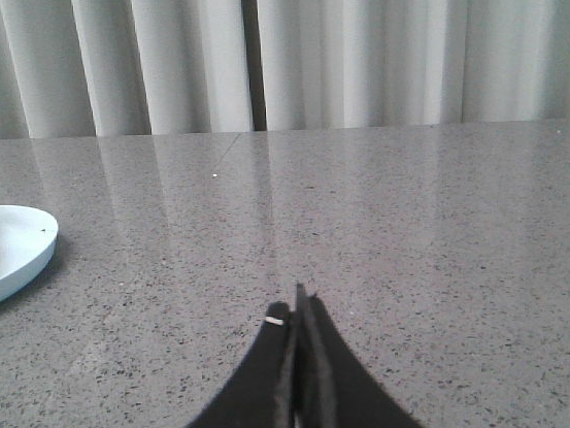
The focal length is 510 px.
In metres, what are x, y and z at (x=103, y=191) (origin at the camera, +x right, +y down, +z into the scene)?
(-0.188, -0.024, 0.530)

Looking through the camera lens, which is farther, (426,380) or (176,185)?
(176,185)

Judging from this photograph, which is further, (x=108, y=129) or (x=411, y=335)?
(x=108, y=129)

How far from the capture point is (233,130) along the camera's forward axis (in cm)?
75.4

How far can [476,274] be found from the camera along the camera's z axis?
0.330 meters

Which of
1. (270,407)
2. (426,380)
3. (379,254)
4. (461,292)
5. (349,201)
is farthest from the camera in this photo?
(349,201)

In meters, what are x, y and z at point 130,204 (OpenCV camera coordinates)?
(-0.148, -0.009, 0.489)

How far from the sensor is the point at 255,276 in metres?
0.345

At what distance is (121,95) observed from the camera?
0.759 m

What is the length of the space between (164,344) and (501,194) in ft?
1.064

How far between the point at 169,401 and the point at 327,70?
1.853ft

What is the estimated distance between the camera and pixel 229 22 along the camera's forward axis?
69.1 cm

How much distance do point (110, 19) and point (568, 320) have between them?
0.681 metres

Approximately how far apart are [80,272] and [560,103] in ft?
2.131

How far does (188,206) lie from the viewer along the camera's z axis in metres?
0.474

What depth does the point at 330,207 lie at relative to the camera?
1.469 feet

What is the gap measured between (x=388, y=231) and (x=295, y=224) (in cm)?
7.6

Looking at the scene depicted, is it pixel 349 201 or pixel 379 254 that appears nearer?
pixel 379 254

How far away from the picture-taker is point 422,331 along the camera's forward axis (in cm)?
27.9

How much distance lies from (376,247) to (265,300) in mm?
102

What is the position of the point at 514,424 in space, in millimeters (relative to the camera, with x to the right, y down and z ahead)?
(96, 88, 217)

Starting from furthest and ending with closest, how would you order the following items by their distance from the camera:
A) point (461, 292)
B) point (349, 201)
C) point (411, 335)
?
point (349, 201), point (461, 292), point (411, 335)

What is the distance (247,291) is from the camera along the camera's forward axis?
1.075ft
